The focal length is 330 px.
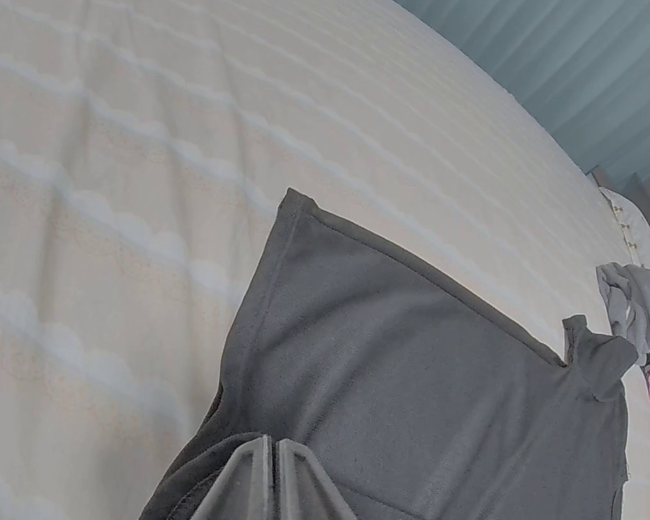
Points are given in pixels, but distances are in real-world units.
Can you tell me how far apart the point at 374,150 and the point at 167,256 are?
248 mm

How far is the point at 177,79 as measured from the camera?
0.254m

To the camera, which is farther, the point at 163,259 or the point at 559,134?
the point at 559,134

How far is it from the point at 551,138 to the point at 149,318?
140.8cm

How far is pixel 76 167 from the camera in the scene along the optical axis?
0.171m

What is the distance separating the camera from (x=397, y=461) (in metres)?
0.187

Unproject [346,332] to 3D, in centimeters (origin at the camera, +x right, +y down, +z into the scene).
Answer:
(1.4, 4.7, 21.1)

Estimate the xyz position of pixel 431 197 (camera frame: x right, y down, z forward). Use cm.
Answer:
(11.6, -6.8, 35.6)

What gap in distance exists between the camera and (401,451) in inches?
7.57

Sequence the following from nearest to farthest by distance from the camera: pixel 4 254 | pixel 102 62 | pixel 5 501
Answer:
1. pixel 5 501
2. pixel 4 254
3. pixel 102 62

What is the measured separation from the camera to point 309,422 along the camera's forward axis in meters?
0.170

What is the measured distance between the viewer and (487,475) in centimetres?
21.7

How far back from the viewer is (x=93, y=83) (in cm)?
20.8

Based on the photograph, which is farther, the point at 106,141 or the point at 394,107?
the point at 394,107

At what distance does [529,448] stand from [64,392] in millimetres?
352

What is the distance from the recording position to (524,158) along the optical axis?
0.674 m

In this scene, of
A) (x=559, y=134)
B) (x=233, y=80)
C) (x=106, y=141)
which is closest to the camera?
(x=106, y=141)

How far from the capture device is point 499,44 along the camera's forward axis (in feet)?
3.906

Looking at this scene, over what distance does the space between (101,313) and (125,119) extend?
0.493ft

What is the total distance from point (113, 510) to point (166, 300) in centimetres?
11.0

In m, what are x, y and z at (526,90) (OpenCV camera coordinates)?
(0.909, -0.753, 1.295)

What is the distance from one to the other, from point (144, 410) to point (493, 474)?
0.258 m

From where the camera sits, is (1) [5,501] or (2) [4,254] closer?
(1) [5,501]
